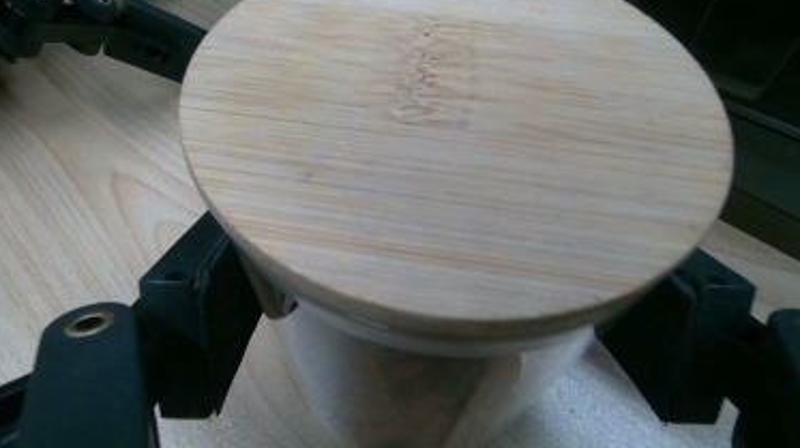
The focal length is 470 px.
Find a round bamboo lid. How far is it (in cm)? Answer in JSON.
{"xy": [453, 123], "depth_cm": 6.1}
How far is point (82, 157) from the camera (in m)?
0.175
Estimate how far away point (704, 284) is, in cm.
6.5
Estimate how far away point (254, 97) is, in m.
0.063
